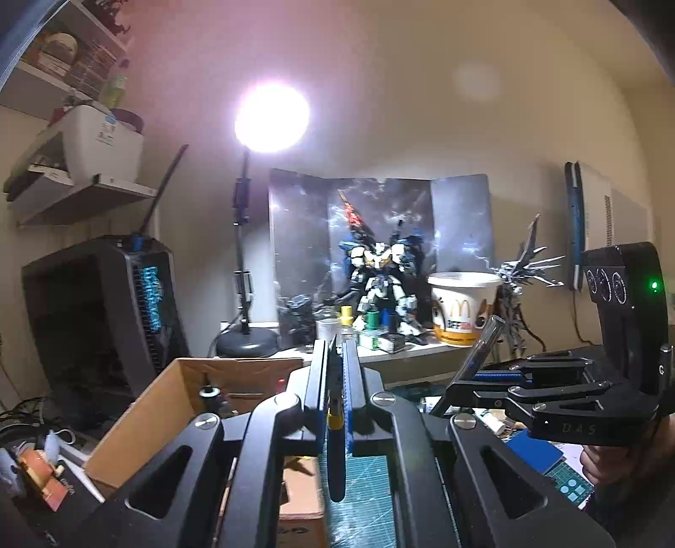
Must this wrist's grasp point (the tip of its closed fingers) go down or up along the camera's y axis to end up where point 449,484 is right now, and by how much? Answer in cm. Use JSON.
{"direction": "down", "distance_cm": 2.5}

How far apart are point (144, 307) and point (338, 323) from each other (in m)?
0.386

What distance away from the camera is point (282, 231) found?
0.538 meters

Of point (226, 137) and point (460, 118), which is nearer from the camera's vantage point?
point (226, 137)

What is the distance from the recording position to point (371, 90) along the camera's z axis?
59.1cm

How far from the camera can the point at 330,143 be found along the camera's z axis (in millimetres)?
609

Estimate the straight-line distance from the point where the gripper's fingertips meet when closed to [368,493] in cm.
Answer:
33.6

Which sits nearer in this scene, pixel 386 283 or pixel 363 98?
pixel 386 283

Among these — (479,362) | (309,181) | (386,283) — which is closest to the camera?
(479,362)

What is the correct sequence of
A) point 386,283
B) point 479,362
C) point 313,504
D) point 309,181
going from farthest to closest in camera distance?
point 309,181 > point 386,283 > point 313,504 > point 479,362

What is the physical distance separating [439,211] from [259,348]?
0.558 metres

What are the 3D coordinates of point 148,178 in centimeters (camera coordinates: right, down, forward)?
(-52.5, -29.0, 54.4)

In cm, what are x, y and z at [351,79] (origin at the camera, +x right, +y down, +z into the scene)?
(4.1, -58.3, 57.9)

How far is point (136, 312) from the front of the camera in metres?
0.368

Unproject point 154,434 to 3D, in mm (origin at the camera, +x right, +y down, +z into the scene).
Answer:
(-292, 243, 288)

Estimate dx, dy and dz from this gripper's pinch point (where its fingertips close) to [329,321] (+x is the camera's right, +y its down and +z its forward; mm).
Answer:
(-15, 42, 380)

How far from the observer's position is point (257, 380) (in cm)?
47.1

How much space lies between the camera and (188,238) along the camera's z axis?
23.42 inches

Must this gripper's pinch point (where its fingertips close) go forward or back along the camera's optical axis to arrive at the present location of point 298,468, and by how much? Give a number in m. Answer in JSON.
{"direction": "forward", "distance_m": 0.225}

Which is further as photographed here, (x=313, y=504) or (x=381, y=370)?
(x=381, y=370)

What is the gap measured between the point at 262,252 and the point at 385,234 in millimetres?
311

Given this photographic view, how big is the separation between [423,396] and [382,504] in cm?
30.4

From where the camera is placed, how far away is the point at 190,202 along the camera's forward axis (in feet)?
1.904

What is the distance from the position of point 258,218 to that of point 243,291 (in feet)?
0.641

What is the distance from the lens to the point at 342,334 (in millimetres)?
530

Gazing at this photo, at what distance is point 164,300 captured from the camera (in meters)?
0.470

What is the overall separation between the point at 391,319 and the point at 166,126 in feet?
2.615
